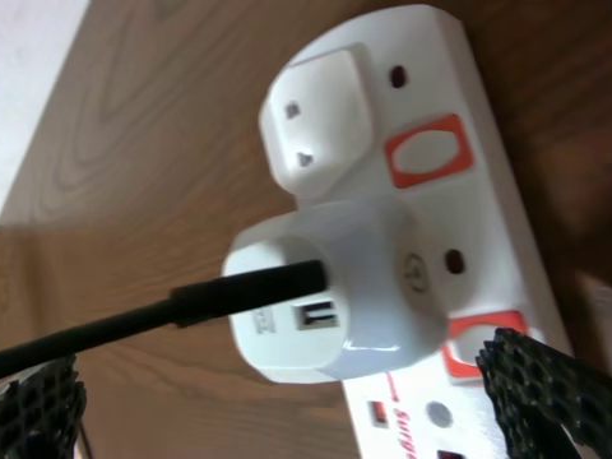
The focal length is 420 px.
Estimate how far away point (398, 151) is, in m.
0.12
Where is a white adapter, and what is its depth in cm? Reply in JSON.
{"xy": [355, 330], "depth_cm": 9.7}
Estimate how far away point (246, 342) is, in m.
0.13
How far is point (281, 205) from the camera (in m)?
0.20
